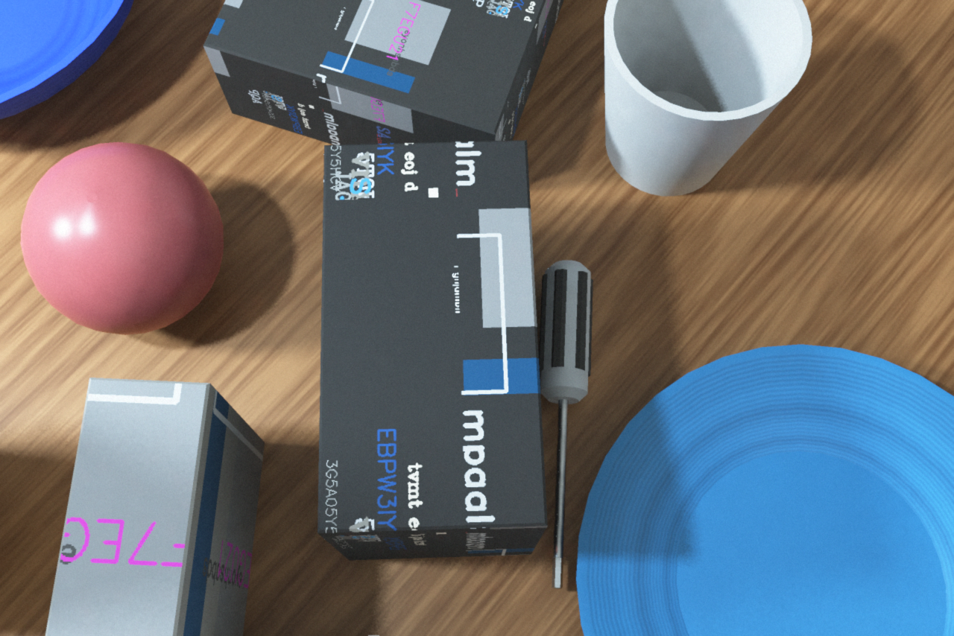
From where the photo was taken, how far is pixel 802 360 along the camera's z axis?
0.363m

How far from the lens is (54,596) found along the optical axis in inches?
10.65

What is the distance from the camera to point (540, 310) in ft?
1.234

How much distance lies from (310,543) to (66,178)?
5.78 inches

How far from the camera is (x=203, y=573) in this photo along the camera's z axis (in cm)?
29.2

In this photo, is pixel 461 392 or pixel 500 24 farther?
pixel 500 24

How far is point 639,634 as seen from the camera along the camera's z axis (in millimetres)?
338

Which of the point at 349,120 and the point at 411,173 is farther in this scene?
the point at 349,120

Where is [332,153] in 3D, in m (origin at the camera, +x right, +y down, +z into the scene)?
(-0.045, -0.051, 0.317)

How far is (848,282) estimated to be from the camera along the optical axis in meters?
0.391

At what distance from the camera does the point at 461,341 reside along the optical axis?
11.73 inches

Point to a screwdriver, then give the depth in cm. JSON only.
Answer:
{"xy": [564, 368], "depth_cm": 36.1}

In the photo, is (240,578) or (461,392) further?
(240,578)

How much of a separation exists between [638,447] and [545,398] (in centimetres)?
4.0

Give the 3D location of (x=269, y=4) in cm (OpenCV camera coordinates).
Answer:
(-7.5, -11.3, 37.0)

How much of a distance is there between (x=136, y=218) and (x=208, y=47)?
0.249 feet

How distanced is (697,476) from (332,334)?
0.143 metres

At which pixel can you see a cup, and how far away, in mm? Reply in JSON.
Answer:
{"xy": [697, 76], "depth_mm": 400}

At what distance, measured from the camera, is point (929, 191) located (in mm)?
403
